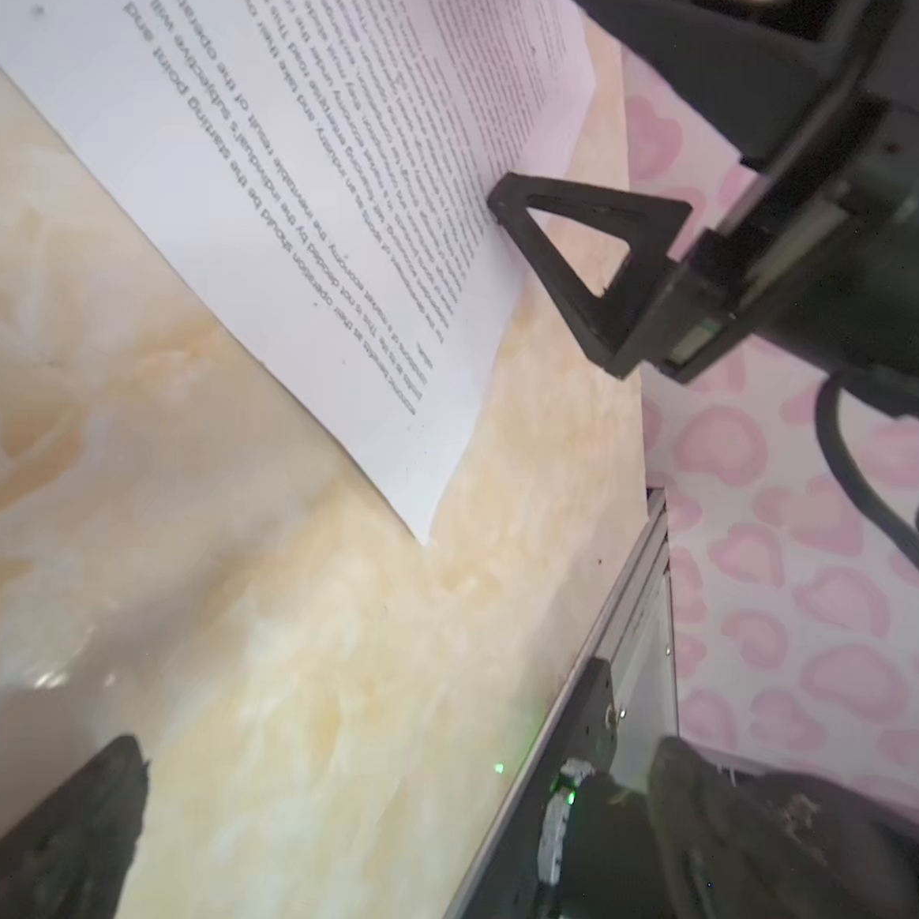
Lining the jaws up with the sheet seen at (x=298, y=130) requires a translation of 0.9 inches left and 3.9 inches up.
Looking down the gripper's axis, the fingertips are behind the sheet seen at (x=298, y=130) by 3.9 inches.
